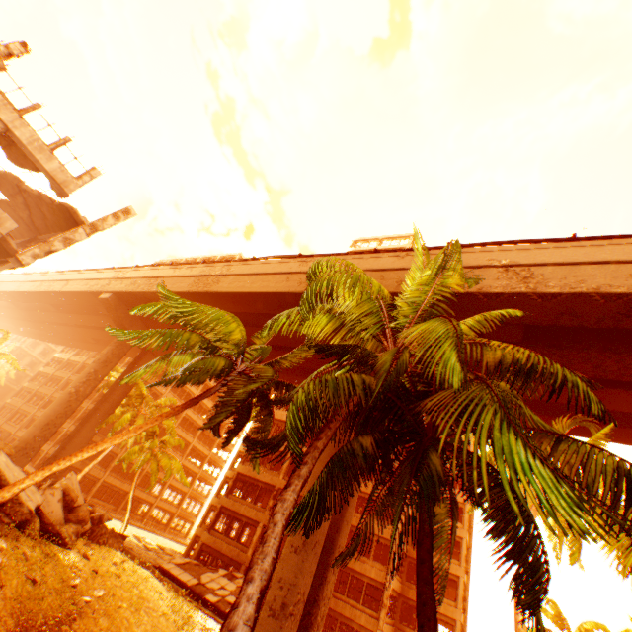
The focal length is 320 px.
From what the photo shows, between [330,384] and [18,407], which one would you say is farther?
[18,407]

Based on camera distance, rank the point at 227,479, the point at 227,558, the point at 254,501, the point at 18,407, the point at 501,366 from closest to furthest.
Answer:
the point at 501,366, the point at 227,558, the point at 254,501, the point at 227,479, the point at 18,407

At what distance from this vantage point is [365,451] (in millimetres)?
6172

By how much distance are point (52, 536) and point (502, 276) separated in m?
22.0

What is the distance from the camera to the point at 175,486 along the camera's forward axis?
48.7 metres

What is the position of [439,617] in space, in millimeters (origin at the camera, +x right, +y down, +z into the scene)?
(10448, 25433, 26641)

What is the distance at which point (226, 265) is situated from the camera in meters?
23.6

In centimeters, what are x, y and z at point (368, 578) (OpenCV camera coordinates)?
(436, 2164, 2608)

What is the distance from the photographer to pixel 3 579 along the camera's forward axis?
10.0 metres

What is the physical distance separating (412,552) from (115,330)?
3373 centimetres

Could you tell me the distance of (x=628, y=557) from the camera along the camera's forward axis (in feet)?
37.8

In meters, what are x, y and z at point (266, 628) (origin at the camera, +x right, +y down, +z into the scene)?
(-1.78, 11.16, 11.28)

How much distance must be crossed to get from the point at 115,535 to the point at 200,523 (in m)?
11.5

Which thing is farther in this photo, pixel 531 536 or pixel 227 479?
pixel 227 479

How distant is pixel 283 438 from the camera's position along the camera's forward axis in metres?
8.45

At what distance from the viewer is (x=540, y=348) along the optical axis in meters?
15.1

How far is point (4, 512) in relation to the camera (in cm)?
1145

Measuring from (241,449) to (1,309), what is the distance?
43.4 metres

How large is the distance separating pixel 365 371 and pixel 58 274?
4223 centimetres

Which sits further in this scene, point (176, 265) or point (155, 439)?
point (176, 265)

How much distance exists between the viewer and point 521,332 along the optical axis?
1510cm

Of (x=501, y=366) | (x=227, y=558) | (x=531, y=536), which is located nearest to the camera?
(x=531, y=536)

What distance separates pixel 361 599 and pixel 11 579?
81.1ft
